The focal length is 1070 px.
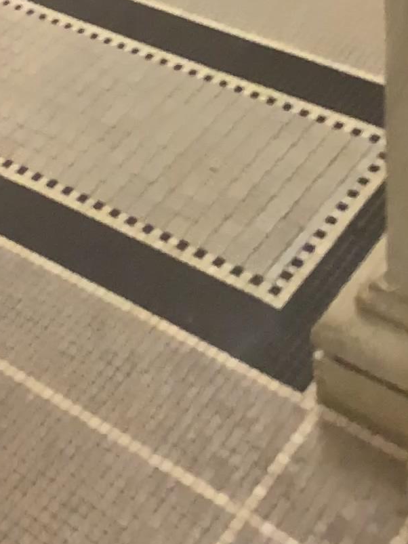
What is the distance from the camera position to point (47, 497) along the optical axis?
5.30 feet

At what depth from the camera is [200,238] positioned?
1913 mm

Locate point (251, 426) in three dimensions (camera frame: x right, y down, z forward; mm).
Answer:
(72, 231, 1654)

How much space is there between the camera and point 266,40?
7.45 ft

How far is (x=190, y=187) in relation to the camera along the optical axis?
200cm

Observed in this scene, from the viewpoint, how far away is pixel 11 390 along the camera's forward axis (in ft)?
5.75

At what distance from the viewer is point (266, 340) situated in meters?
1.76

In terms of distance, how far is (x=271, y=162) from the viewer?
2011 millimetres

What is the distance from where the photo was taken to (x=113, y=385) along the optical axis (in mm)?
1737

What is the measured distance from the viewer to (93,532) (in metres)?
1.57
